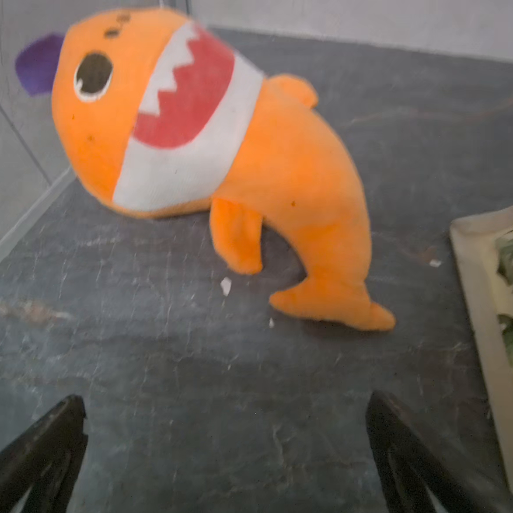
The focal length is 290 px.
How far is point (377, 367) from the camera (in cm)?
14.8
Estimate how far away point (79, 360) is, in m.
0.16
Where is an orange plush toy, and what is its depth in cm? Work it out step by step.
Pixel: (186, 134)
Endpoints: (37, 41), (371, 243)
Size in pixels = sqrt((371 - 37)**2 + (243 - 41)**2) = 390 px
Actual size ~ 20.9 cm
Depth = focal length * actual size / size in pixels = 290 * 20.9 / 390 = 15.5 cm
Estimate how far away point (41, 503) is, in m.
0.07
